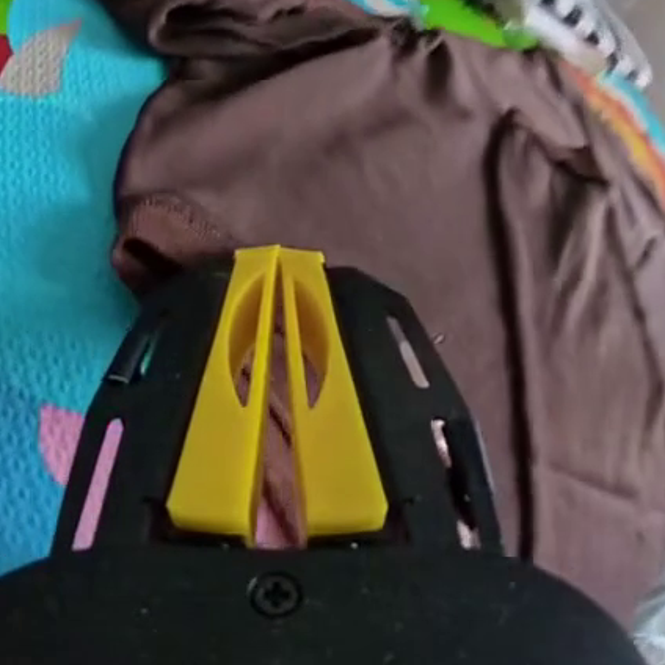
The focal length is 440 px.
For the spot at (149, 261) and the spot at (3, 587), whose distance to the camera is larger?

The spot at (149, 261)

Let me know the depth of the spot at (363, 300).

~0.104 m

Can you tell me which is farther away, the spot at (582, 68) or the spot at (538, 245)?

The spot at (582, 68)

